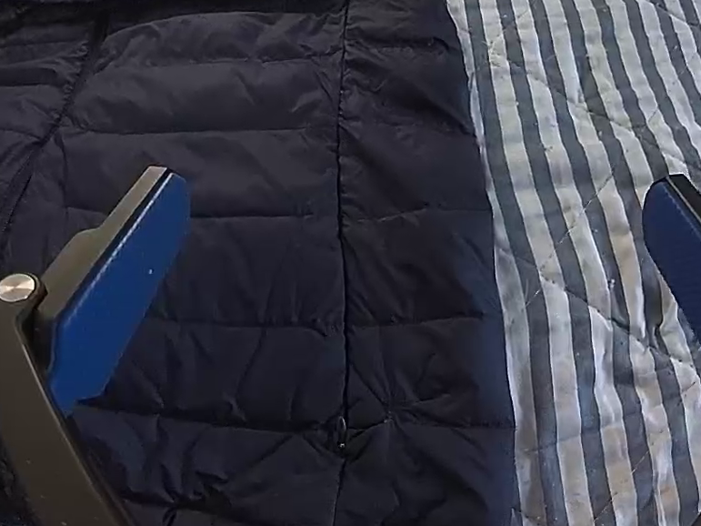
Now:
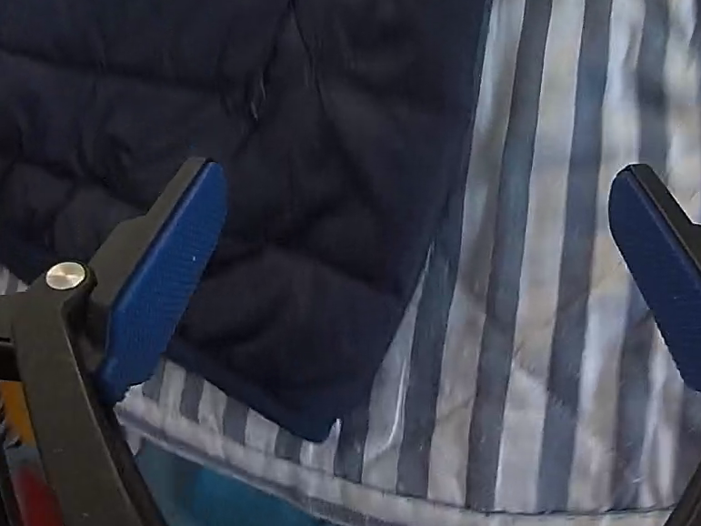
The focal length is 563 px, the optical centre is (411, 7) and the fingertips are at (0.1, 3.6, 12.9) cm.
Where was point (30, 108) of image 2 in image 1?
[100, 451]
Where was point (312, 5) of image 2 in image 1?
[369, 361]
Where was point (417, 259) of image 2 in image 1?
[507, 516]
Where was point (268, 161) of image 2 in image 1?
[370, 480]
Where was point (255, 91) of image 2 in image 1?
[340, 432]
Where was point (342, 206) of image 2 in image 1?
[446, 499]
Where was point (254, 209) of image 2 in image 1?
[369, 513]
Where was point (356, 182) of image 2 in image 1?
[453, 483]
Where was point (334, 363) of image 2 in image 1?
out of view
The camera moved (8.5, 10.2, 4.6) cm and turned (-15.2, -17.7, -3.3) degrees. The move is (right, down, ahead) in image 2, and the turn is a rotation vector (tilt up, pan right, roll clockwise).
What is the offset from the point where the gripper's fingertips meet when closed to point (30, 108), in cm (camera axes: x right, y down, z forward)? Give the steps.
In image 1: (100, 451)
Lens distortion: too large to triangulate
Depth by eye ≈ 22.5 cm
Right of the camera ≈ -18.6 cm
Down from the camera ≈ 4.9 cm
Offset = (right, down, depth) - fingertips = (-18.6, 4.9, 22.5) - (0.1, 3.6, 12.9) = (-18.7, 1.3, 9.6) cm
Between the fingers? no
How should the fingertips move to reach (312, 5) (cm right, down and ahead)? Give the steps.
In image 1: (369, 361)
Lens distortion: noticeable, but triangulation still works here
With the camera's turn undone = (369, 361) rotated by (15.2, 17.7, 3.3) degrees = (526, 185)
Shift in x = 526 - 312 = 214 px
Pixels from centre = 526 - 411 = 115 px
Depth = (focal length · move right - pixels from centre · move ahead) / shift = (563 · 8.5 - 115 · 4.6) / 214 = (4785.5 - 529) / 214 = 4256.5 / 214 = 19.9 cm
Right of the camera = (x - centre x) · depth / focal length = (312 - 411) · 19.9 / 563 = -3.5 cm
Down from the camera = (y - centre y) · depth / focal length = (5 - 7) · 19.9 / 563 = -0.1 cm
Offset = (right, down, depth) - fingertips = (-3.5, -0.1, 19.9) - (0.1, 3.6, 12.9) = (-3.6, -3.7, 7.0) cm
Between the fingers? no
